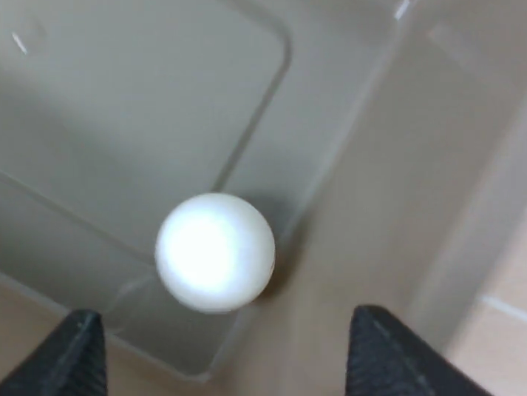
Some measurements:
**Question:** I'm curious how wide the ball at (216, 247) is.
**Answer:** 3.9 centimetres.

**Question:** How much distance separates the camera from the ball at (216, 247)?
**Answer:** 21.2 centimetres.

